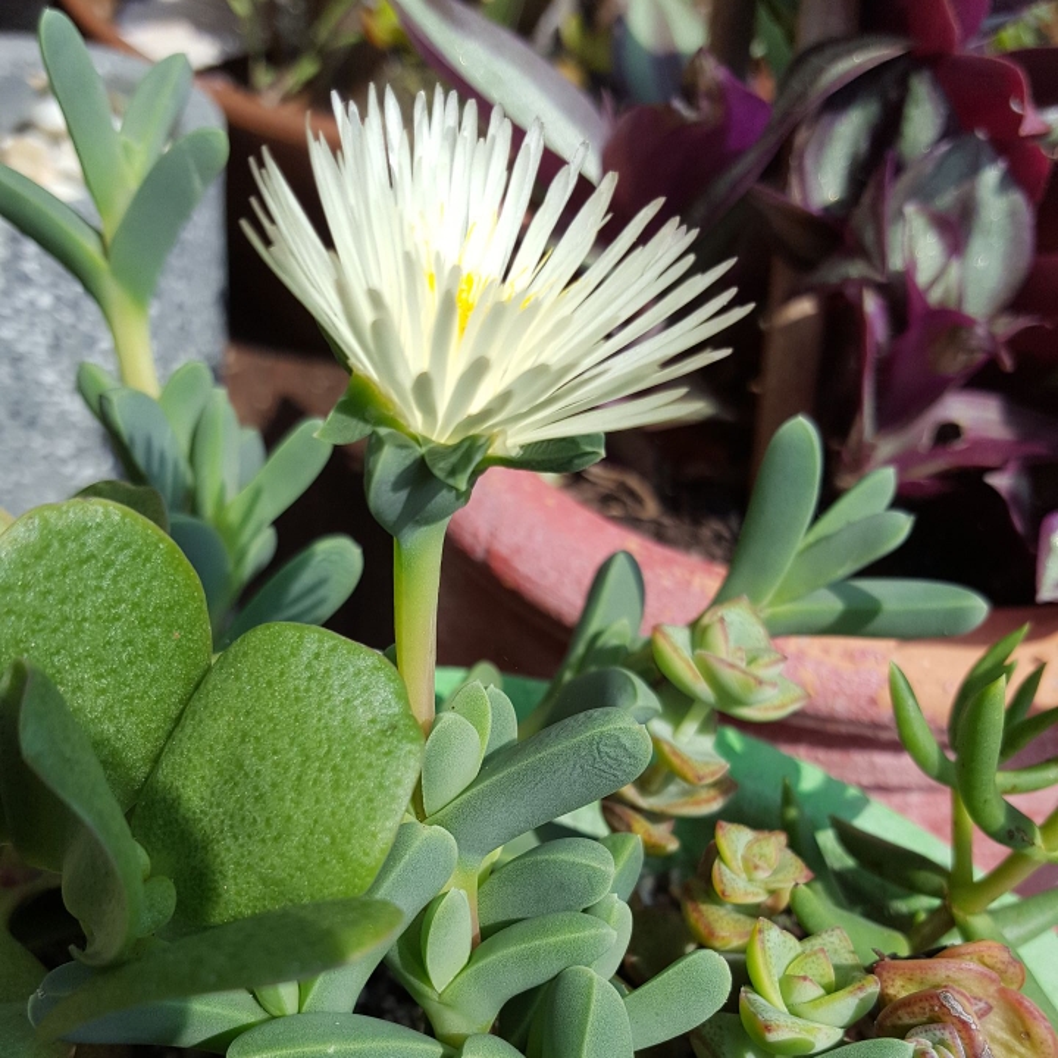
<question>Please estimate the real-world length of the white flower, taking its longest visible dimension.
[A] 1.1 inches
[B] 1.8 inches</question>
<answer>B</answer>
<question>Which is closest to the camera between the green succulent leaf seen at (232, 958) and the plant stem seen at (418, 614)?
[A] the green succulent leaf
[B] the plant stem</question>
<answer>A</answer>
